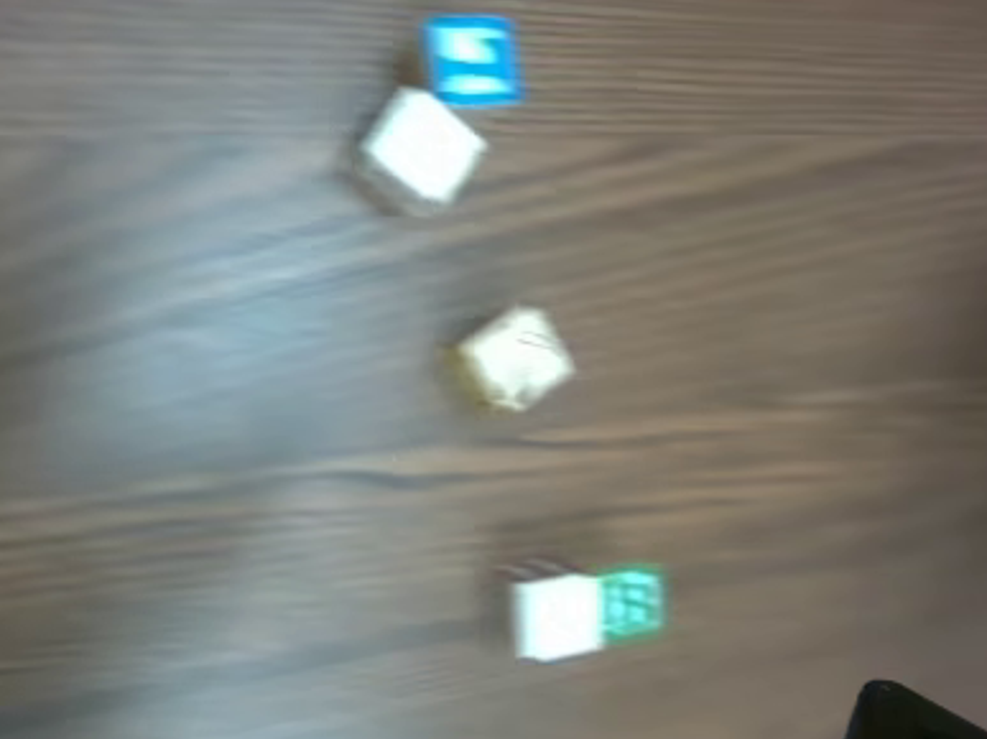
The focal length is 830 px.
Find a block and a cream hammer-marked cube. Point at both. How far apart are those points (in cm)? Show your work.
Block: at (424, 149), depth ≈ 29.1 cm
Cream hammer-marked cube: at (513, 355), depth ≈ 30.9 cm
Difference across the image ≈ 7.9 cm
Depth difference = 30.9 - 29.1 = 1.8 cm
Straight-line distance = sqrt(difference across the image^2 + depth difference^2) = sqrt(7.9^2 + 1.8^2) = 8.1 cm
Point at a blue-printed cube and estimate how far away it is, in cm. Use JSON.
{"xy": [470, 47], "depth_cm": 29.3}
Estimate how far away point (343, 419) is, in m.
0.32
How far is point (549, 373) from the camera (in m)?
0.32
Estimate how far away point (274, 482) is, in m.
0.31
